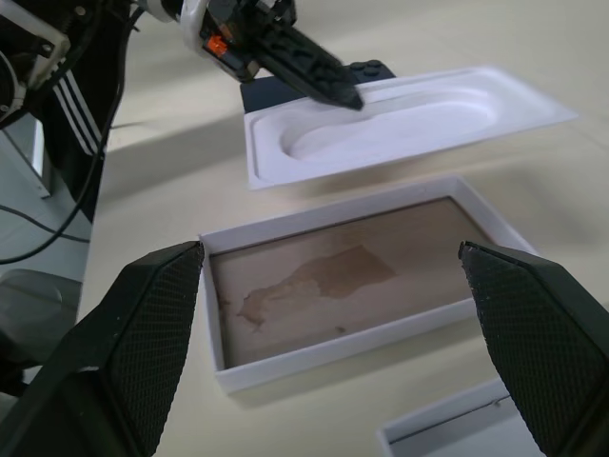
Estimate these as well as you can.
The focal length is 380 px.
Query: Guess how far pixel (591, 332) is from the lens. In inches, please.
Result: 2.3 inches
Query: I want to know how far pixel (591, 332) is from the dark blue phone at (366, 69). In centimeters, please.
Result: 39.2 centimeters
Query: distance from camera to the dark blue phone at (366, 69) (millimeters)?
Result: 403 millimeters
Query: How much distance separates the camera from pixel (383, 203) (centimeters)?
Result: 25.9 centimeters
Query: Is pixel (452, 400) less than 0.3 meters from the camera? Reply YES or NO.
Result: YES
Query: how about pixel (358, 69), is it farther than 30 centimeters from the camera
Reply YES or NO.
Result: YES
